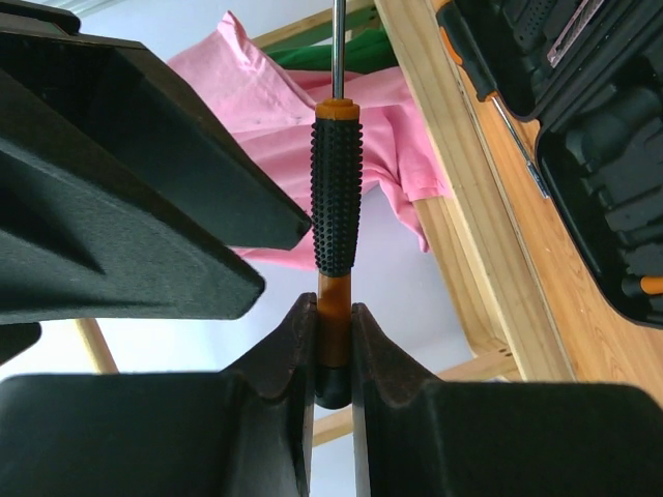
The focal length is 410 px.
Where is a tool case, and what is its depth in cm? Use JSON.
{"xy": [570, 64], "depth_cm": 22.5}
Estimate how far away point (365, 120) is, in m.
0.559
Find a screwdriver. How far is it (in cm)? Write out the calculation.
Location: (337, 128)
Endpoints: (312, 203), (360, 205)
Size in the image = √((360 − 312)² + (205 − 203)²) = 48 px
True size ≈ 1.2 cm
Distance from the camera = focal length × true size / size in the image = 410 × 1.2 / 48 = 10.2 cm
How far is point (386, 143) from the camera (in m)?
0.612
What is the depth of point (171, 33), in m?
0.766
